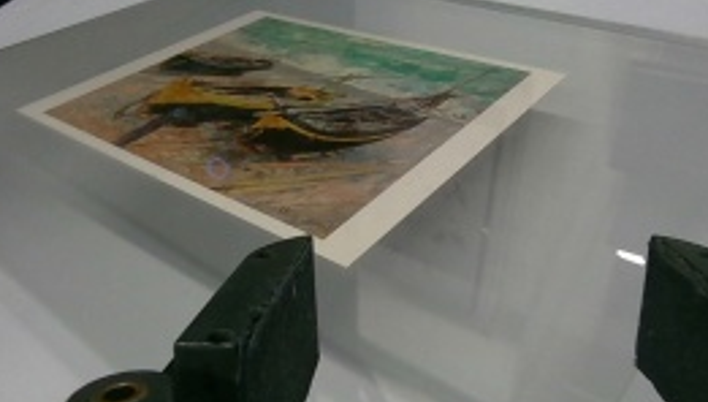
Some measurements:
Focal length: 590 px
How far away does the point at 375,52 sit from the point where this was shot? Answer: 26 cm.
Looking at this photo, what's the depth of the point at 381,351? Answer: 19 cm.
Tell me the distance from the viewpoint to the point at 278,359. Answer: 8 cm.
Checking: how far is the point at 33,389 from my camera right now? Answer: 23 cm.
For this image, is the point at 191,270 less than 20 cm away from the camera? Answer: No.
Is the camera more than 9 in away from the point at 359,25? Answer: Yes.
